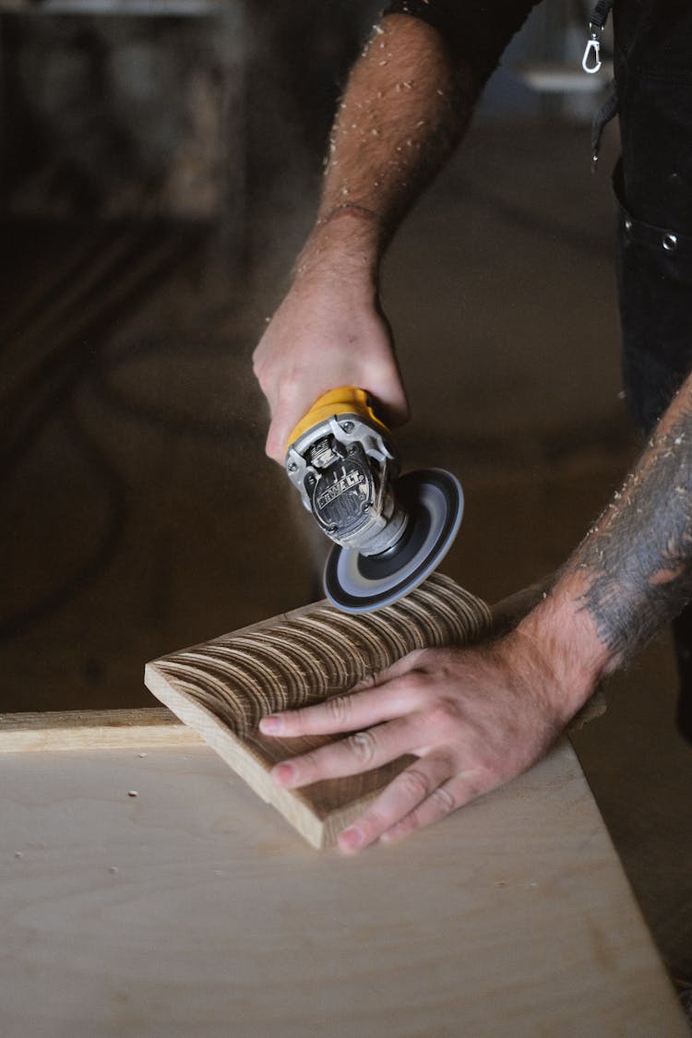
**Question:** Please estimate how far the angle grinder at <368, 503> lies from the wooden board at <303, 679>. Measure in millimeters. No need to be exact. Spell it out.
**Answer:** One hundred nine millimetres

**Question:** Give me the depth of the wooden board at <303, 679>. Measure in millimeters. No need to be exact. Spell it out.
**Answer:** Nine hundred sixty-seven millimetres

**Question:** how far is the surface at <537, 863> from the grinder disc at <408, 554> in real life
Measure in millimeters. No need to be exact. Spell it out.
**Answer:** Two hundred twelve millimetres

**Question:** Give me the range from the camera to the angle grinder. Measure in millimeters. No need to be exact. Spell it out.
**Answer:** Nine hundred sixty-four millimetres

